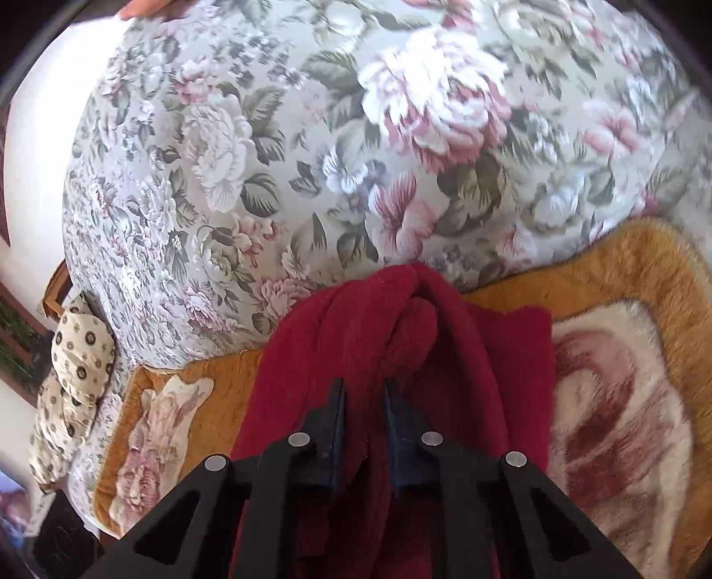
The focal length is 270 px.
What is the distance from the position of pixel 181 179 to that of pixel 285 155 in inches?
6.46

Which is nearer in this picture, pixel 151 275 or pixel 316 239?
pixel 316 239

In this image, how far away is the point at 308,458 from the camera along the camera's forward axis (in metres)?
0.075

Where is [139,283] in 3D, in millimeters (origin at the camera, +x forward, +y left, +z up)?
(398, 415, 63)

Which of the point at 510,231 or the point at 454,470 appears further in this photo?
the point at 510,231

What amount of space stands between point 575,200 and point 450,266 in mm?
126

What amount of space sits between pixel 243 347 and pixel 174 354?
0.741 ft

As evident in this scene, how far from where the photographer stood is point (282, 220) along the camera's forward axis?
244 mm

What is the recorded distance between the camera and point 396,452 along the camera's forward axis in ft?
0.251

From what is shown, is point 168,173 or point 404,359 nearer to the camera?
point 404,359

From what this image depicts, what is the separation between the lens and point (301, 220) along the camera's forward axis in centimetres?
23.9

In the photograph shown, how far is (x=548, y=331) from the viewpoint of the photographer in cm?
14.3

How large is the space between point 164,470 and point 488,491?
0.481m

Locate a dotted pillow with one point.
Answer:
(76, 379)

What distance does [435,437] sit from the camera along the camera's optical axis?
3.07 inches

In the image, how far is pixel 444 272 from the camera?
231 millimetres

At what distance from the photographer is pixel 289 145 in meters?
0.209

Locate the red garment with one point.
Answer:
[378,321]

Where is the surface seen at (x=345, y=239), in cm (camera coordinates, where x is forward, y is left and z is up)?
(23.5, 1.1, 6.7)
